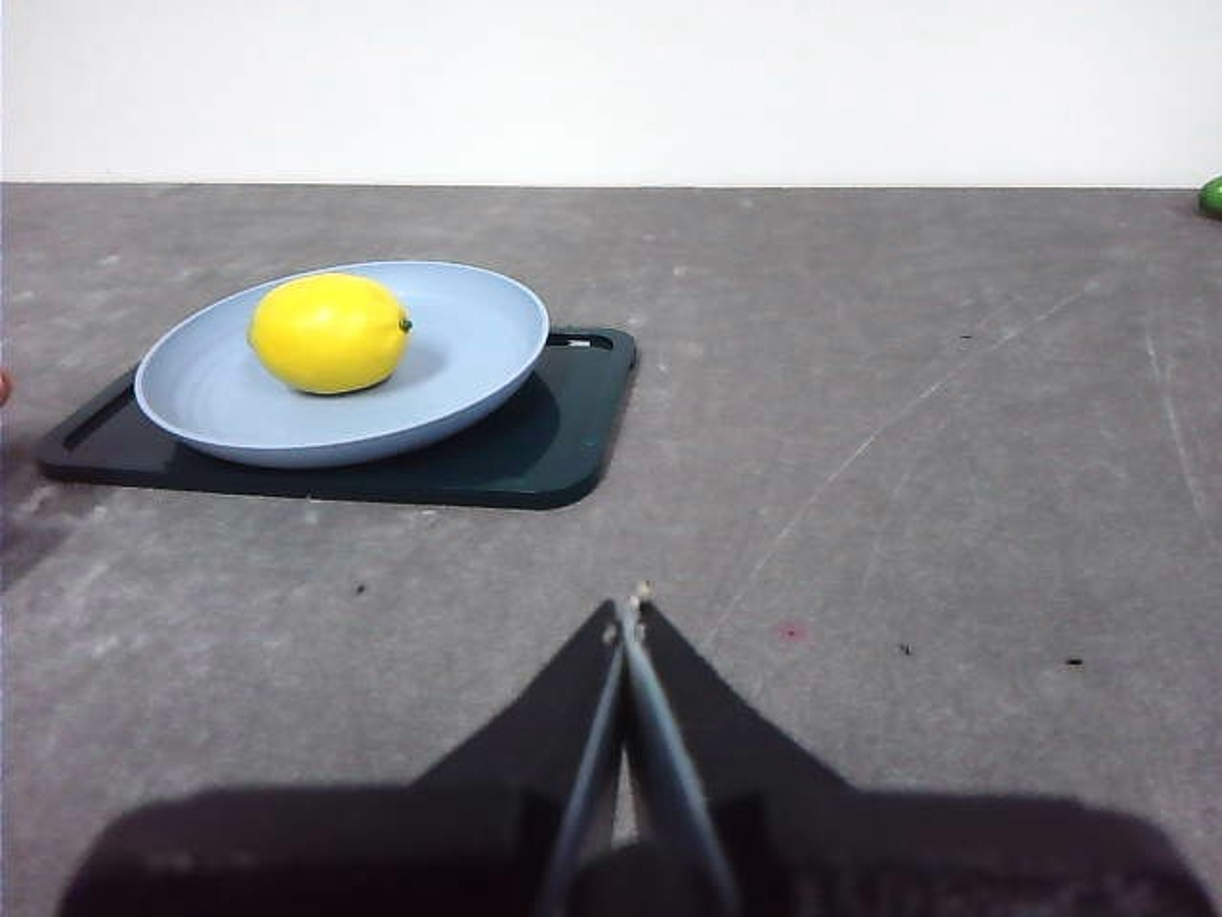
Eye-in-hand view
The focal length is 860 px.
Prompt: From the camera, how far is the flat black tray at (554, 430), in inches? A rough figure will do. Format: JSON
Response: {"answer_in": 16}

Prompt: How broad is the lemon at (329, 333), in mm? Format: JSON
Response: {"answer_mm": 72}

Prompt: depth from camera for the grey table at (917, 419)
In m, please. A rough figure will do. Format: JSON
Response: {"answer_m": 0.41}

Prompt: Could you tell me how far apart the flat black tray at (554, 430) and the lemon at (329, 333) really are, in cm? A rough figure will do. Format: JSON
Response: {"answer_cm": 11}

